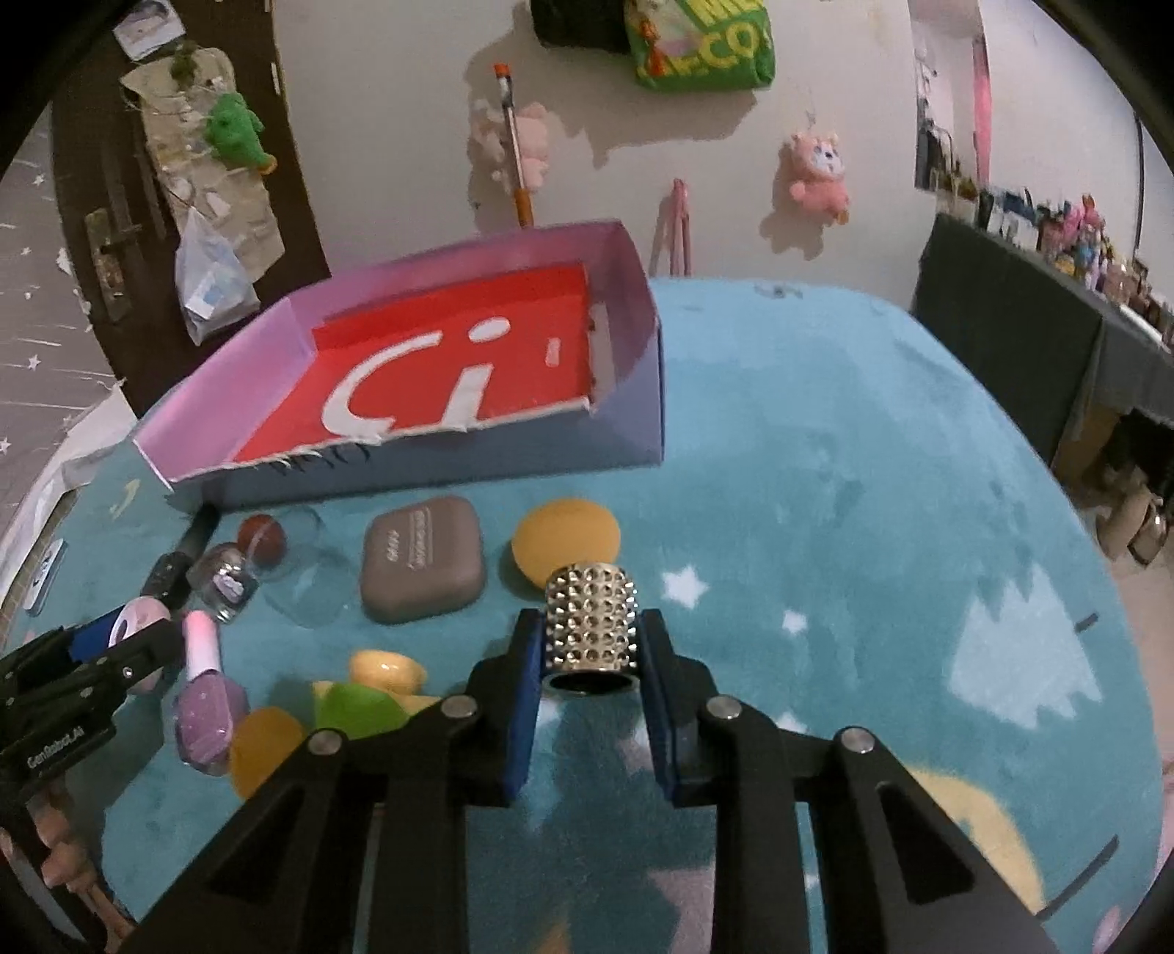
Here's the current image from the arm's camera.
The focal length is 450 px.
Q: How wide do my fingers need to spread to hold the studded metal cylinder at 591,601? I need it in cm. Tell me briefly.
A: Measured across, the studded metal cylinder at 591,601 comes to 2.3cm.
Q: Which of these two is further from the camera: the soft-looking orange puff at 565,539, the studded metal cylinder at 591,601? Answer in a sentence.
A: Seen from the camera, of the soft-looking orange puff at 565,539 and the studded metal cylinder at 591,601 the further one is the soft-looking orange puff.
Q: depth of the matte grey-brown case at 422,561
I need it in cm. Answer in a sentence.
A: From the lens, the matte grey-brown case at 422,561 is about 15.2cm away.
